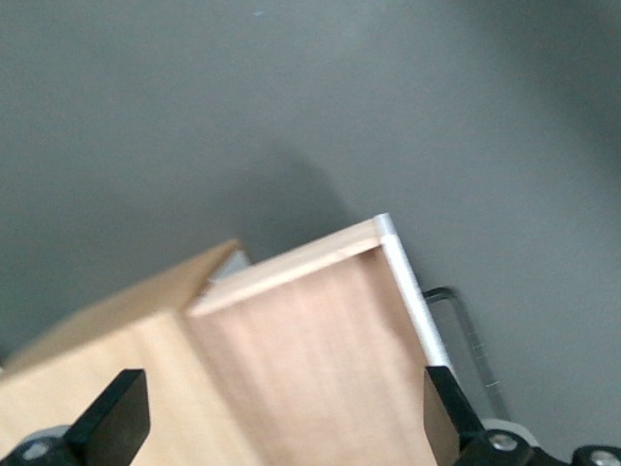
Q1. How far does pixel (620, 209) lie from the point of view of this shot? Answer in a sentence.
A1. The distance between the lens and pixel (620, 209) is 515mm.

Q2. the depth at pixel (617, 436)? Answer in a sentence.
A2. In this image, the depth of pixel (617, 436) is roughly 585mm.

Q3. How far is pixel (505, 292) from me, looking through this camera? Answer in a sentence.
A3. The camera depth at pixel (505, 292) is 556mm.

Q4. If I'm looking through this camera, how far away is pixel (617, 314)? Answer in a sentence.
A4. Measured from the camera, pixel (617, 314) is 546mm away.

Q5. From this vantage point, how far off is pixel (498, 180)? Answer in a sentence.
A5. Pixel (498, 180) appears at a camera distance of 523mm.

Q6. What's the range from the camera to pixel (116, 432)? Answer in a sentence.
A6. Seen from the camera, pixel (116, 432) lies at a depth of 131mm.

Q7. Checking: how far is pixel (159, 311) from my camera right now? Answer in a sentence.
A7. In camera coordinates, pixel (159, 311) has a depth of 384mm.

